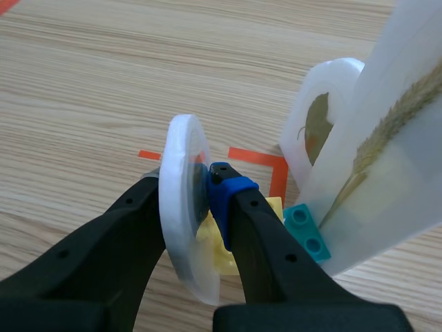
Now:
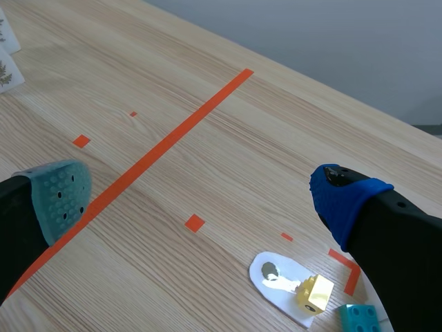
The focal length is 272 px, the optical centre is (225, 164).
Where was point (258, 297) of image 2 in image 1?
hidden
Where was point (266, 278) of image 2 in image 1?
hidden
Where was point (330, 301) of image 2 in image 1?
hidden
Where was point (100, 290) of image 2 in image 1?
out of view
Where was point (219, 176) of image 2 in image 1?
[7, 100]
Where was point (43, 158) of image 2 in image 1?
out of view
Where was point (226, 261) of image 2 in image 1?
[26, 239]
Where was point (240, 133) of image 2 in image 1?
[47, 32]
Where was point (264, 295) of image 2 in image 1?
hidden
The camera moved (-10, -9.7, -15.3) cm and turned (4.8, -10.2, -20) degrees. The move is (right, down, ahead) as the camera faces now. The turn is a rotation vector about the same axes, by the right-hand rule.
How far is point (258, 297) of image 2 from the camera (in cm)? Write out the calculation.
Same point in image 1: hidden, so can't triangulate
Estimated depth ~ 30.6 cm
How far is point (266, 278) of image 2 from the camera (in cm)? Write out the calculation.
Same point in image 1: hidden, so can't triangulate
Estimated depth ~ 31.8 cm
